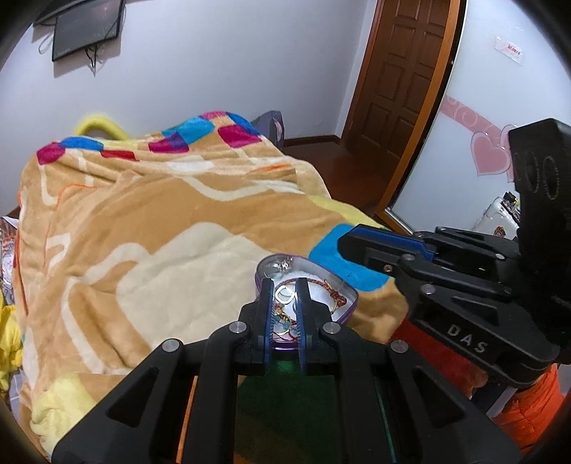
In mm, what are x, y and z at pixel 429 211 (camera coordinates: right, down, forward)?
(777, -98, 1001)

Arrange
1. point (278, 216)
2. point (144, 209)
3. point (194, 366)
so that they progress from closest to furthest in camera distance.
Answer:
point (194, 366)
point (144, 209)
point (278, 216)

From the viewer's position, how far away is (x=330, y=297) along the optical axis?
19.7 centimetres

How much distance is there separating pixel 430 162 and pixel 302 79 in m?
1.135

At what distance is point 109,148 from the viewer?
42.8 cm

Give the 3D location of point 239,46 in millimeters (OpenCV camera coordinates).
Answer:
(-280, -1118, 966)

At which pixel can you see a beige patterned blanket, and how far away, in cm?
[160,232], 23.1 cm

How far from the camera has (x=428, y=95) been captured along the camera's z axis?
2.379 feet

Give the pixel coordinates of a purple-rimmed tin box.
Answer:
[348,303]

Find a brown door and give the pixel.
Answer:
(403, 71)

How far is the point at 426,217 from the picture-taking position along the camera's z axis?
1.029m

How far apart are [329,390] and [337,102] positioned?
2.153 m

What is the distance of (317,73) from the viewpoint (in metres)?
1.422

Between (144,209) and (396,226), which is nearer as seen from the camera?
(144,209)

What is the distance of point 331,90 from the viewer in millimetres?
1643

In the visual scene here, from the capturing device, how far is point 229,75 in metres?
1.087

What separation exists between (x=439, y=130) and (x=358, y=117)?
3.673ft

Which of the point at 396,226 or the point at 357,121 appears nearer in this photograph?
the point at 396,226

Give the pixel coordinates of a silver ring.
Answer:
[286,295]

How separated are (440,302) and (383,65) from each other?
6.665 ft

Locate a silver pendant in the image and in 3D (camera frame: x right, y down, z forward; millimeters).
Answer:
(283, 266), at (-2, 36, 217)

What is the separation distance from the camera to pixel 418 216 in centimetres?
107.1
